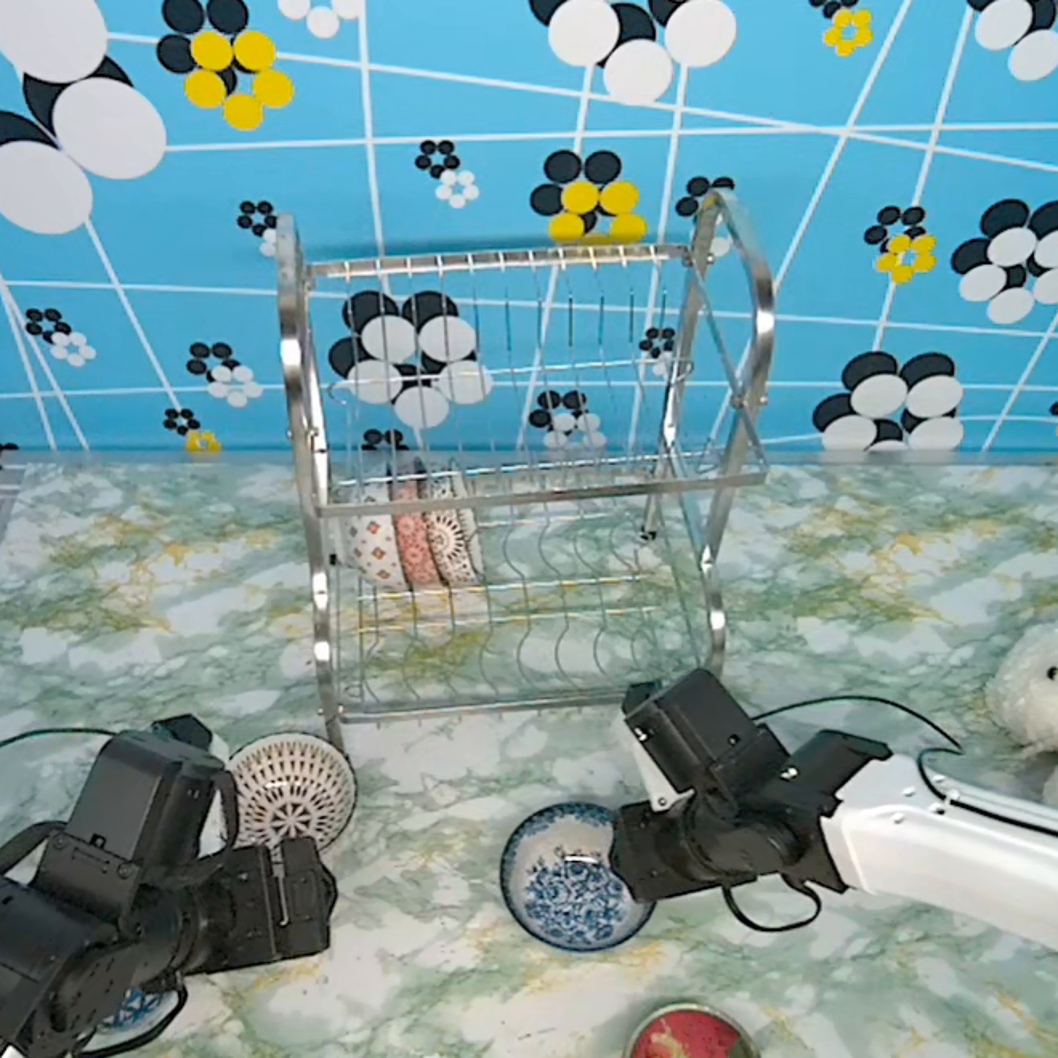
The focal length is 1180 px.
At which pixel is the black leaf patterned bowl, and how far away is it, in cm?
(420, 568), 100.2 cm
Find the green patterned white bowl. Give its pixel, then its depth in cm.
(372, 536), 98.8 cm
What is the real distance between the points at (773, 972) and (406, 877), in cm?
29.0
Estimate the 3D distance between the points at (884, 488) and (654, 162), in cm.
42.0
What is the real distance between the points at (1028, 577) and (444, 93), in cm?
70.5
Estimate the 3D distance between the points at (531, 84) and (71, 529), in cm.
61.0
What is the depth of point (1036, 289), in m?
1.11
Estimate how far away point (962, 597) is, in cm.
111.8
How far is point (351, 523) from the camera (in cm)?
99.6
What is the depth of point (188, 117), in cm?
98.7
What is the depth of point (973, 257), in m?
1.09
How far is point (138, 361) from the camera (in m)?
1.18
